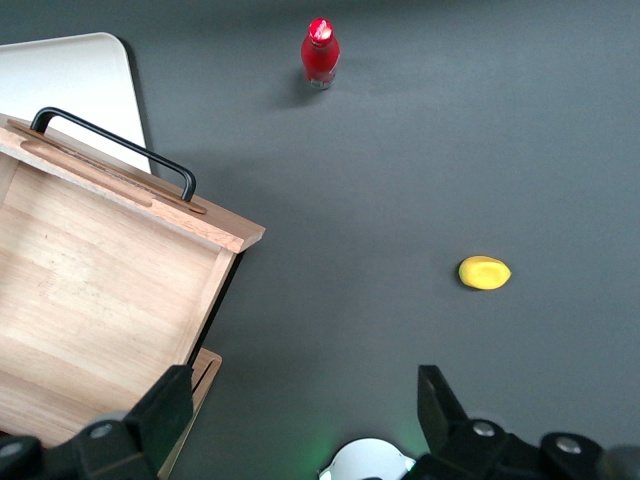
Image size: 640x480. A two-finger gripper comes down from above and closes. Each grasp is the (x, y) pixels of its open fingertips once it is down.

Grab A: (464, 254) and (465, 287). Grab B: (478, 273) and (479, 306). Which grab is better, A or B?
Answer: A

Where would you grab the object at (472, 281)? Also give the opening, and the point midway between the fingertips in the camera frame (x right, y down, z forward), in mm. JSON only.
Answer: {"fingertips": [[475, 293], [482, 247]], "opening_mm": 82, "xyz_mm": [268, 52, 667]}

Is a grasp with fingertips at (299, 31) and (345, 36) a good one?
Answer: Yes

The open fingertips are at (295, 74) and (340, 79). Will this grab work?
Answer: No

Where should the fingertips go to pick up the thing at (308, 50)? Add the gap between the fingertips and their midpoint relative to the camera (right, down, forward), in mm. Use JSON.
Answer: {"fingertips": [[297, 51], [343, 23]], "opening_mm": 64, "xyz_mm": [-5, -246, 463]}

